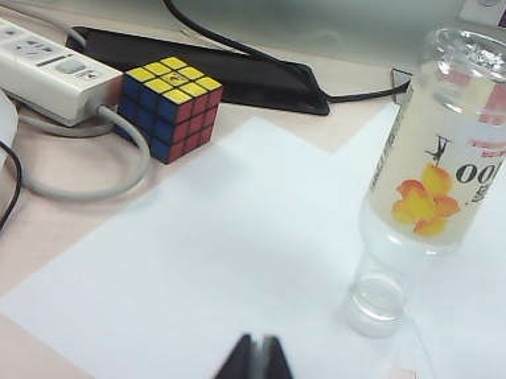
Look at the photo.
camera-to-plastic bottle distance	30.0cm.
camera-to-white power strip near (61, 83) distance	45.7cm.
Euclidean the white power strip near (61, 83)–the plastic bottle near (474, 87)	31.5cm.
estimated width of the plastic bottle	5.9cm.
